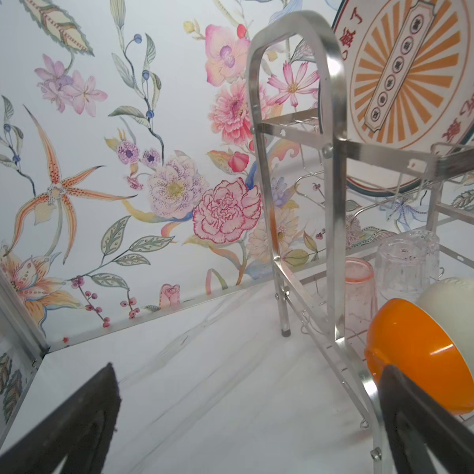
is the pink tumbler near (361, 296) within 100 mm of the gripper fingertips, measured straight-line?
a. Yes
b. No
b

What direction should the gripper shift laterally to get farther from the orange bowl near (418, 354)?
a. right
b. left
b

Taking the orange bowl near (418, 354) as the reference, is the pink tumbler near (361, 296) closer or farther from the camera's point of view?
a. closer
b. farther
b

